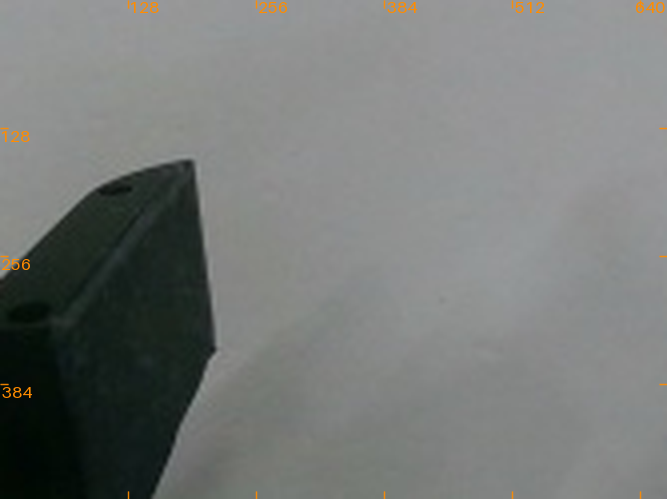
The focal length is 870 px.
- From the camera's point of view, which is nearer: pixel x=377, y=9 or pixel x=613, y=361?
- pixel x=613, y=361
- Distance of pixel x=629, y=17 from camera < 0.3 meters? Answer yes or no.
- yes
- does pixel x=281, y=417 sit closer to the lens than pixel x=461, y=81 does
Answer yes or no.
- yes
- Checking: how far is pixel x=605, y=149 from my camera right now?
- around 0.144 meters
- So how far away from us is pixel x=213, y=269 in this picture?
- around 0.135 meters
